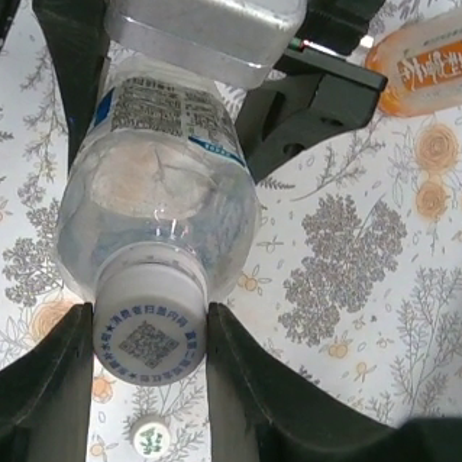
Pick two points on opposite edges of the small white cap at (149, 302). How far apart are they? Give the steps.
Physical size ≈ 3.7 cm
Endpoints: (149, 244), (149, 385)
Size in the image = 385 - 244 = 141 px
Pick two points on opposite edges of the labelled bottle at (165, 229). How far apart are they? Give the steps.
Physical size ≈ 6.3 cm
Endpoints: (66, 188), (244, 262)
Size in the image = √((244 - 66)² + (262 - 188)²) = 193 px
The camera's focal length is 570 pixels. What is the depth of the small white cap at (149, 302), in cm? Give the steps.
Distance = focal length · physical size / size in the image = 570 · 3.7 / 141 = 15.0 cm
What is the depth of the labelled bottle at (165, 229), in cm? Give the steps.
Distance = focal length · physical size / size in the image = 570 · 6.3 / 193 = 18.6 cm
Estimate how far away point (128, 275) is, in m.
0.144
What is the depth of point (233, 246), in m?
0.184
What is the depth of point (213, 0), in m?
0.118
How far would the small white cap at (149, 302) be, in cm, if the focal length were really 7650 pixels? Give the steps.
Distance = focal length · physical size / size in the image = 7650 · 3.7 / 141 = 200.7 cm
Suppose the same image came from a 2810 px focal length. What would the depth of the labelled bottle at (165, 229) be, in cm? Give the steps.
Distance = focal length · physical size / size in the image = 2810 · 6.3 / 193 = 91.7 cm
